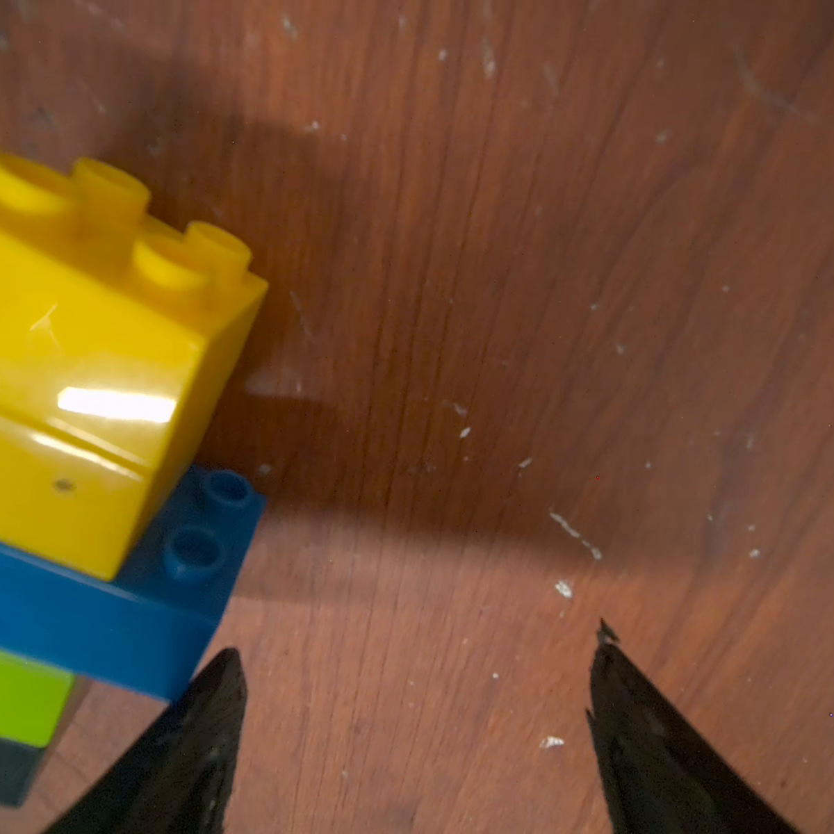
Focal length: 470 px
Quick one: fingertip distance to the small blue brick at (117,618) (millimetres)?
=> 59mm.
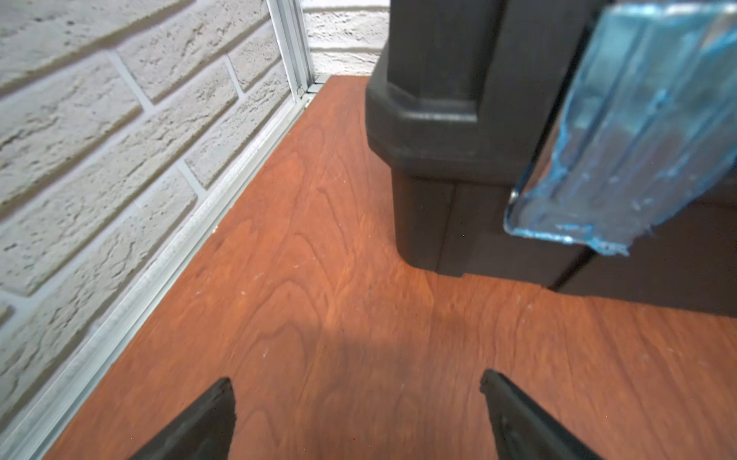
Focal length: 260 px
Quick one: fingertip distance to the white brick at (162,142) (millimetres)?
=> 285mm.
